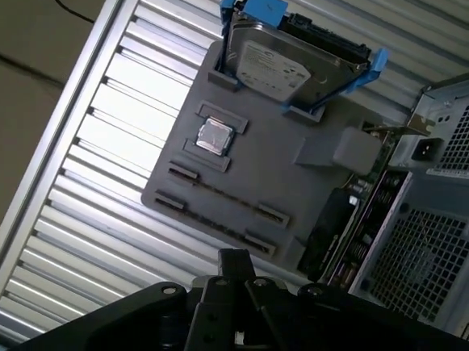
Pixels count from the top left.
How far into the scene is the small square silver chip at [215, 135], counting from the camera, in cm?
35.0
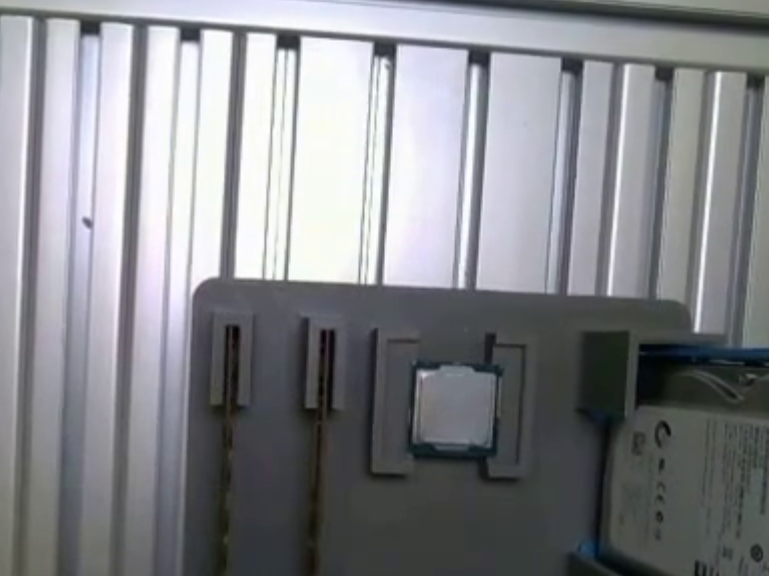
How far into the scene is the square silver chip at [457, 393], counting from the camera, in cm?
31.0
